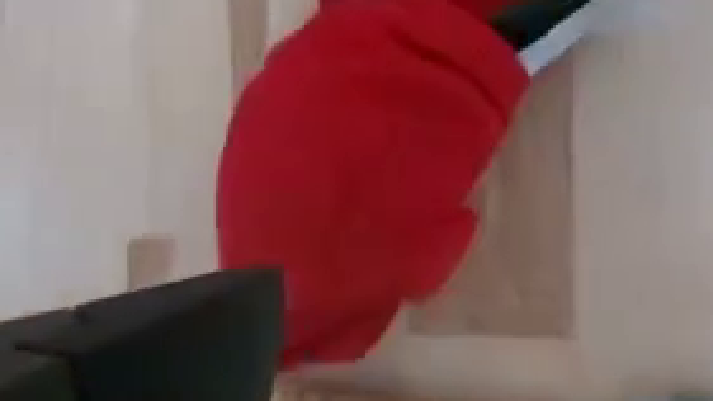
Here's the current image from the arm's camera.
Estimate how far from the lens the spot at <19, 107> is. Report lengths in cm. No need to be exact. Approx. 27 centimetres.
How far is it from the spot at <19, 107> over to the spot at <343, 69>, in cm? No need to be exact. Approx. 14 centimetres.
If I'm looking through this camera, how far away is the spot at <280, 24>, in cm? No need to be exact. Approx. 25 centimetres.
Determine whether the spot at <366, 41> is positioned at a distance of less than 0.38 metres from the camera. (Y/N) Y.
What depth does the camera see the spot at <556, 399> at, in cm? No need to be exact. Approx. 22 centimetres.
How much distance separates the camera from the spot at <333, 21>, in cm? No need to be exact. Approx. 18 centimetres.
